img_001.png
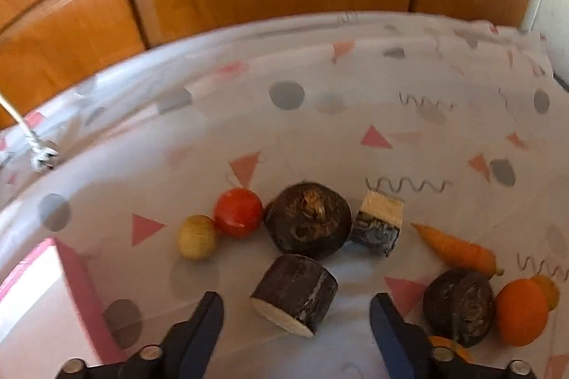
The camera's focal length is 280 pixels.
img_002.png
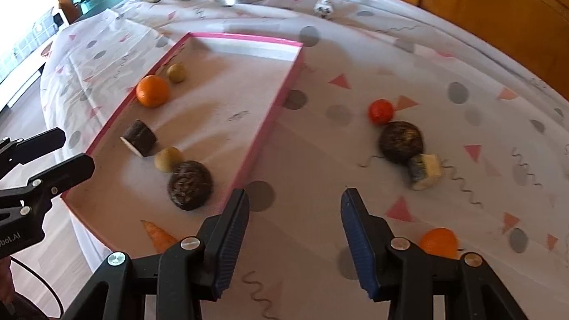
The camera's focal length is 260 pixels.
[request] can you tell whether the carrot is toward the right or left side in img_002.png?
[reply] left
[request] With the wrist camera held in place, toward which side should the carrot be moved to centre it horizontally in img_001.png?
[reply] left
